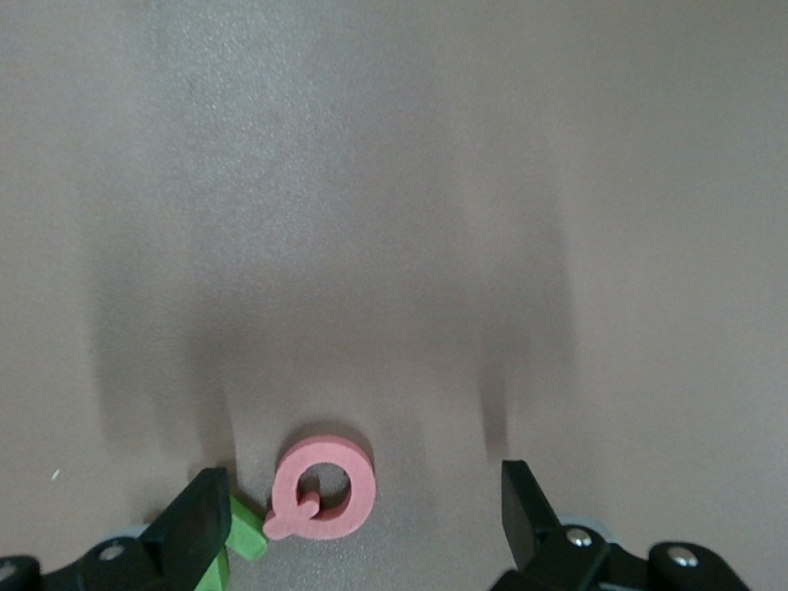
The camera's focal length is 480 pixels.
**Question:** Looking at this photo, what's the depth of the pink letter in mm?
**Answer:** 150

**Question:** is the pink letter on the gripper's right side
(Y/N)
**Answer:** N

